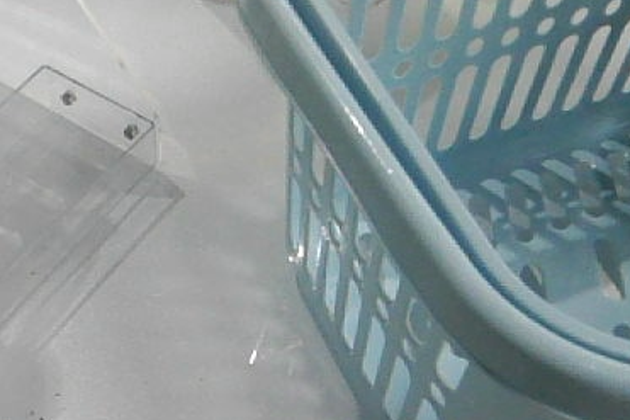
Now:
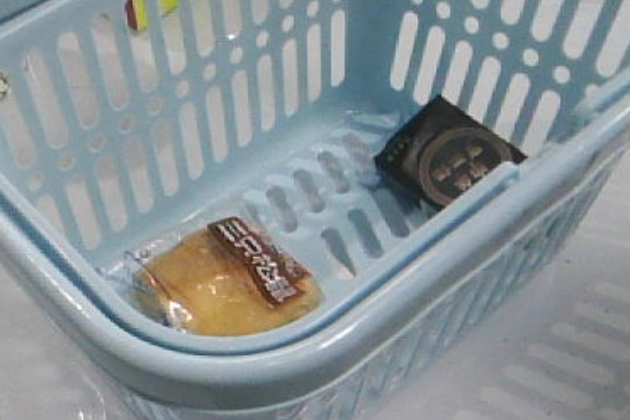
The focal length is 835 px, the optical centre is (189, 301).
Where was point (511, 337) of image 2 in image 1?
out of view
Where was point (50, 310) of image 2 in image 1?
[392, 241]
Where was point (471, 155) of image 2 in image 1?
out of view
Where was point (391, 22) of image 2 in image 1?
out of view
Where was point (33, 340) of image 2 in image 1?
[250, 259]
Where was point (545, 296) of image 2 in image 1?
out of view
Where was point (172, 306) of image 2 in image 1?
hidden
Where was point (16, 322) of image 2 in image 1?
[237, 235]
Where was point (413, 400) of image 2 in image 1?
out of view
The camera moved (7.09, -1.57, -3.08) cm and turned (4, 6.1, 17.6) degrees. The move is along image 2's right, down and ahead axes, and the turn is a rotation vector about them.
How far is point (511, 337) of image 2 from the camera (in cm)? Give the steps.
In image 1: out of view, so can't triangulate
Depth: about 44.3 cm
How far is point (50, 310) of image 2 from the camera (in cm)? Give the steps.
In image 1: (392, 241)
Lens distortion: small
Corrected for the turn = (392, 241) rotated by (-4, -6.1, -17.6) degrees = (282, 255)
Parallax in x = 282 - 50 = 232 px
Pixels from centre = 282 - 189 = 93 px
Depth = (focal length * move right - pixels from centre * move ahead) / parallax = (835 * 7.09 - 93 * (-3.08)) / 232 = (5920.15 - (-286.44)) / 232 = 6206.59 / 232 = 26.8 cm
